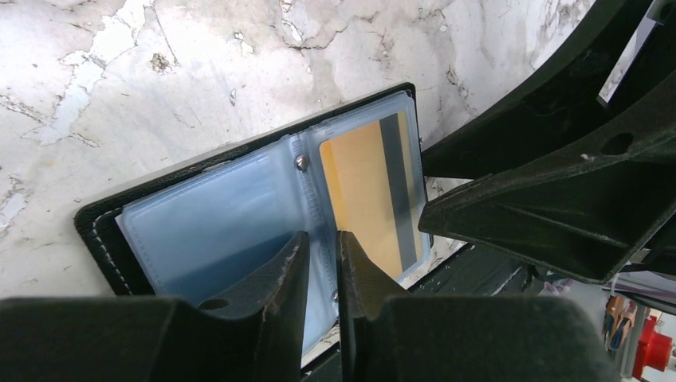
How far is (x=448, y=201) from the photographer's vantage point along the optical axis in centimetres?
15.5

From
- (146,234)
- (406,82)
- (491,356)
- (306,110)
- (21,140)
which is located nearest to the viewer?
(491,356)

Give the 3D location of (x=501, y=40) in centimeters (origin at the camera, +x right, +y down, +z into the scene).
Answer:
(11.3, -10.9, 24.2)

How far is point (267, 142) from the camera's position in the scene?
0.445 feet

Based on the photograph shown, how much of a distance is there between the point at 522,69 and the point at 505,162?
0.133 meters

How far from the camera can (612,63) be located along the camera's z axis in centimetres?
14.8

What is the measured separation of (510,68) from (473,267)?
0.156 metres

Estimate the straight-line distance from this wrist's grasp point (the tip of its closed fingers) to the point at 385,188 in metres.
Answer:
0.043

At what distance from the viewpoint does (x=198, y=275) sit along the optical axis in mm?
123

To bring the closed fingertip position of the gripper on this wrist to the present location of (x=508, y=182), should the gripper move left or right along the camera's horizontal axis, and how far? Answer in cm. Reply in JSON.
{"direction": "right", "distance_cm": 7.6}

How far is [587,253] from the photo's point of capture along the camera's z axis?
151 millimetres

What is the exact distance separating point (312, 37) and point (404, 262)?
0.413 ft

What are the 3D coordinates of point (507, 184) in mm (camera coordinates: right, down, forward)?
(68, -4, 142)

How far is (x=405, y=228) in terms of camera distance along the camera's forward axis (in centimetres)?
18.9

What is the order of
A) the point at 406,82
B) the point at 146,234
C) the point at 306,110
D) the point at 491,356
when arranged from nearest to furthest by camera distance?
the point at 491,356, the point at 146,234, the point at 306,110, the point at 406,82

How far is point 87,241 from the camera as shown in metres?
0.102

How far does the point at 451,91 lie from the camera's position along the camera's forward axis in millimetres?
213

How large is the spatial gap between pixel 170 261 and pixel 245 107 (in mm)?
61

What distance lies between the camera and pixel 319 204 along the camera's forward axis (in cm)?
15.3

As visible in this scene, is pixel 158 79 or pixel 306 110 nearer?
pixel 158 79

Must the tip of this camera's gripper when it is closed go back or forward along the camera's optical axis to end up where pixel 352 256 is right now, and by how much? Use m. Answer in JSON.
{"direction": "back", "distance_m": 0.039}

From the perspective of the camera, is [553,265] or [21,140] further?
[553,265]

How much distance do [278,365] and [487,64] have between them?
0.237 m

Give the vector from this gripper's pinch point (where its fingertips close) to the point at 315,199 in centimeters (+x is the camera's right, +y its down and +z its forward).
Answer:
(-0.4, -1.7, 0.2)

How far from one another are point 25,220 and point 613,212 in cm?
20.1

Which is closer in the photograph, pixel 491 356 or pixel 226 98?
pixel 491 356

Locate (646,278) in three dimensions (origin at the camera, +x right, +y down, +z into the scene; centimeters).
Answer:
(53.2, 14.5, 59.7)
